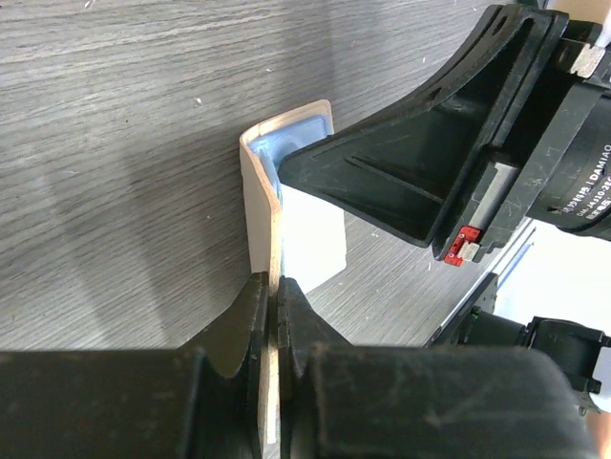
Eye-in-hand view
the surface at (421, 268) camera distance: 40 cm.
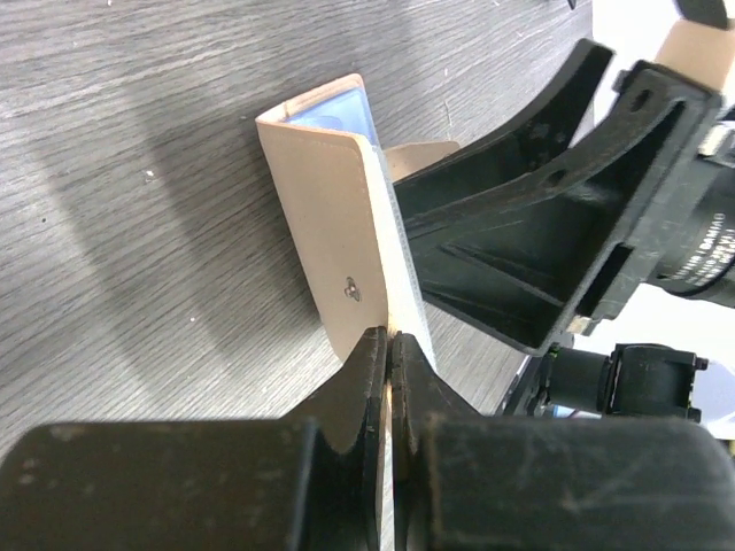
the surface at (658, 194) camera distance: 14 cm.
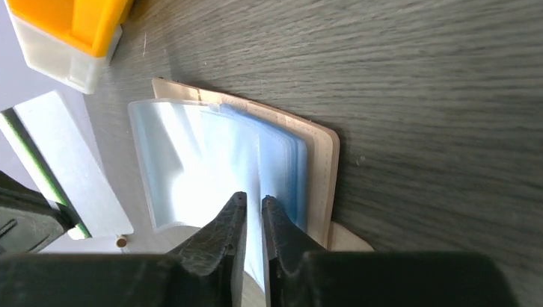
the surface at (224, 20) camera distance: 16 cm.
